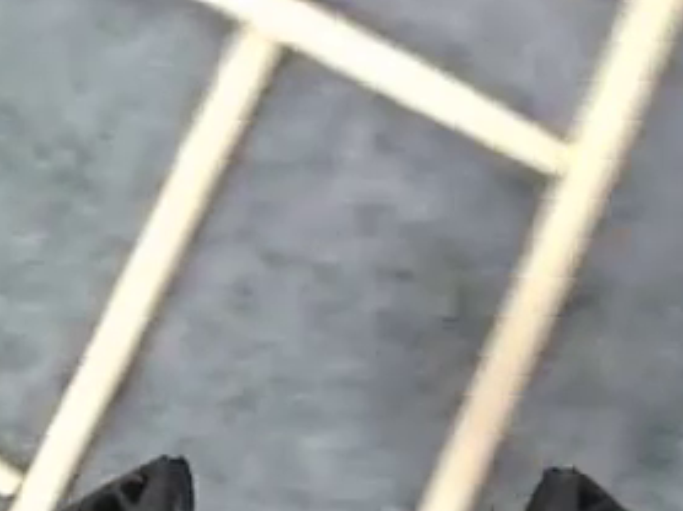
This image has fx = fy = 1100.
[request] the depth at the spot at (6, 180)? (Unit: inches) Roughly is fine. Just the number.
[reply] 6
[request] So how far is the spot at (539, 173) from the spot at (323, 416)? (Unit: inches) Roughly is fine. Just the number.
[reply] 2
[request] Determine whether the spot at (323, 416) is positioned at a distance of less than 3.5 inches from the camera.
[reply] No.
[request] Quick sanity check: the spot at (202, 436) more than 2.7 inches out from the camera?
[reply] Yes.
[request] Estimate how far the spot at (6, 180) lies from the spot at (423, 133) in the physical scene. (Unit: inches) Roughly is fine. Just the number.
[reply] 2
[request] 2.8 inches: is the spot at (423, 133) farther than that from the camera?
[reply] Yes.
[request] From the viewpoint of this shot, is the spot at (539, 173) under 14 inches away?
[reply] Yes.
